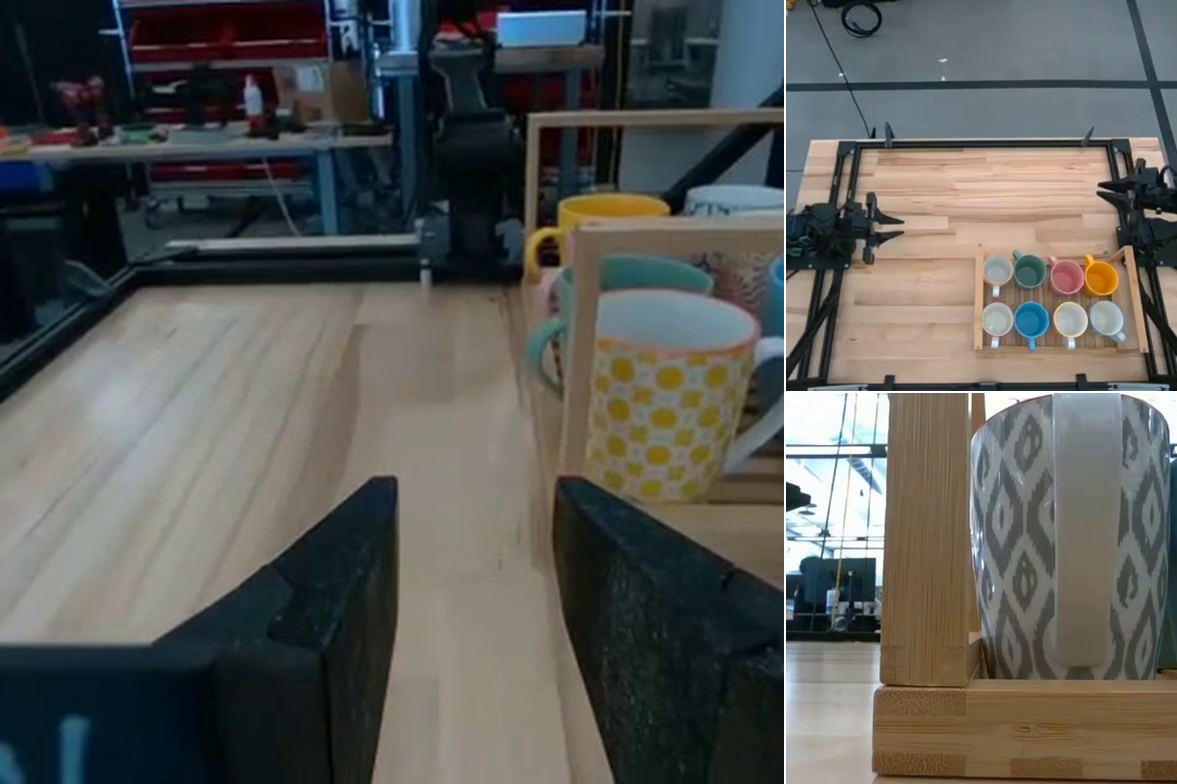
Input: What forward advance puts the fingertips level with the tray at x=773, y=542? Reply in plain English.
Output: About 0.193 m.
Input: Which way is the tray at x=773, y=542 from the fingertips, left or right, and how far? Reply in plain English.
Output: 0.152 m to the right to line up with the tray at x=773, y=542.
